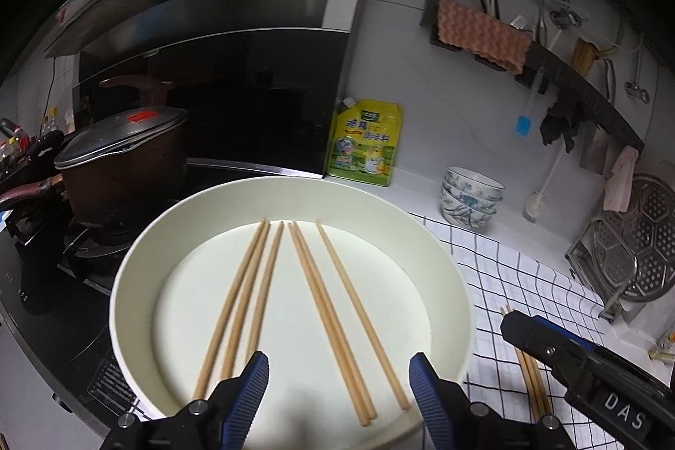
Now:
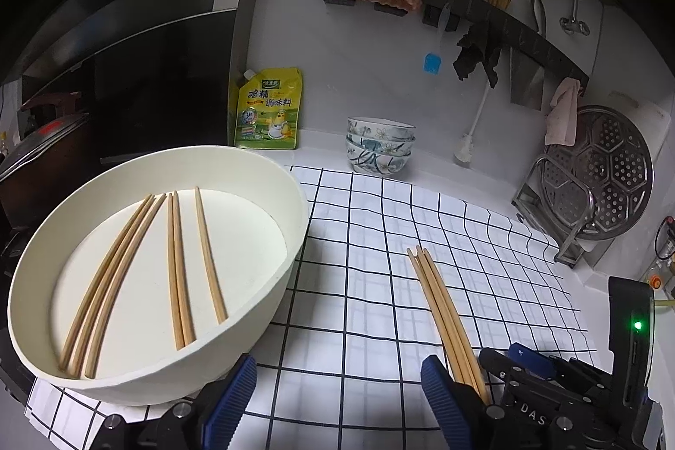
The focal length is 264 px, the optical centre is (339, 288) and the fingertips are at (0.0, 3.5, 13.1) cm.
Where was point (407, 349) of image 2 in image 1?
[507, 397]
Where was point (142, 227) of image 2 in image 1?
[268, 255]
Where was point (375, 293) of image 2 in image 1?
[483, 348]
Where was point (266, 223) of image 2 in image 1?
[398, 275]
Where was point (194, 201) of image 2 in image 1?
[319, 237]
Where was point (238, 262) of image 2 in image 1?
[387, 315]
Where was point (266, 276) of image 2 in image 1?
[416, 333]
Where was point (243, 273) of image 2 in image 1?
[395, 326]
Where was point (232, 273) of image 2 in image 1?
[385, 325]
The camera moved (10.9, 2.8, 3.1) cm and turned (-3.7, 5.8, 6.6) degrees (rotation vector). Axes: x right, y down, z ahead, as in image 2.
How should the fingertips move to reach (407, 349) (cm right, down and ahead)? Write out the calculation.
In image 1: (507, 397)
Lens distortion: too large to triangulate
Depth by eye ≈ 21.9 cm
Right of the camera ≈ 5.9 cm
Down from the camera ≈ 5.3 cm
From the fingertips = (right, down, depth) - fingertips = (5.9, 5.3, 21.9) - (0.0, 3.5, 13.1) = (5.9, 1.8, 8.8) cm
Between the fingers? no
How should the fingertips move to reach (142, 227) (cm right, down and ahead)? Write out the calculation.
In image 1: (268, 255)
Lens distortion: too large to triangulate
Depth by eye ≈ 22.0 cm
Right of the camera ≈ -21.2 cm
Down from the camera ≈ -6.6 cm
From the fingertips = (right, down, depth) - fingertips = (-21.2, -6.6, 22.0) - (0.0, 3.5, 13.1) = (-21.2, -10.1, 8.9) cm
Between the fingers? no
